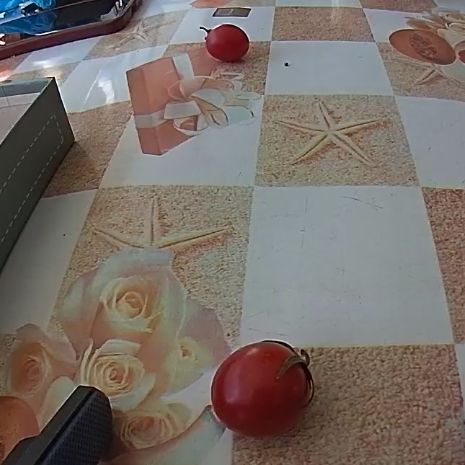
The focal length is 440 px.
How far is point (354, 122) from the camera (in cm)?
18.8
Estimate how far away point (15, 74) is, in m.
0.24
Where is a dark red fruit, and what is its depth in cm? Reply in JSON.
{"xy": [228, 42], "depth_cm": 21.4}
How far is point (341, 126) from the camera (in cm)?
18.6
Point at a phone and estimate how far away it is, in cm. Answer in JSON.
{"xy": [96, 16], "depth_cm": 27.8}
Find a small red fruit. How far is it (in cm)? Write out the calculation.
Pixel: (264, 387)
Edge pixels: (211, 396), (312, 381)
Span in pixels = sqrt((312 - 211)^2 + (396 - 381)^2) = 102 px
True span: about 2.4 cm
Distance = focal length * true span / span in pixels = 440 * 2.4 / 102 = 10.4 cm
